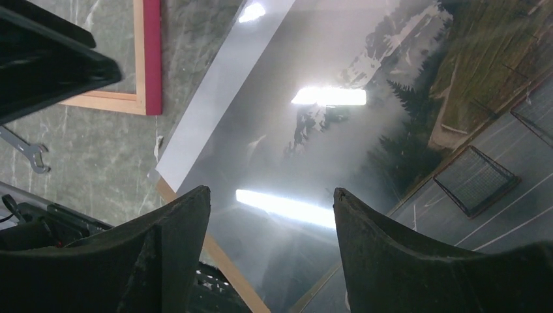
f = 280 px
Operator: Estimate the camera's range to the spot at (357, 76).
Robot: Roughly 19.9 centimeters.
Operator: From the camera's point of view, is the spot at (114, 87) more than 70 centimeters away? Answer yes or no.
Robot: No.
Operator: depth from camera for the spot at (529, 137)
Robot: Roughly 15.9 centimeters.
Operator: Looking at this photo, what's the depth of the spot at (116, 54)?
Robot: Roughly 32.5 centimeters.
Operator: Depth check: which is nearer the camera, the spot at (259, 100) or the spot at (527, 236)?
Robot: The spot at (527, 236).
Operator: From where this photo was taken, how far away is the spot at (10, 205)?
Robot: Roughly 48.8 centimeters.
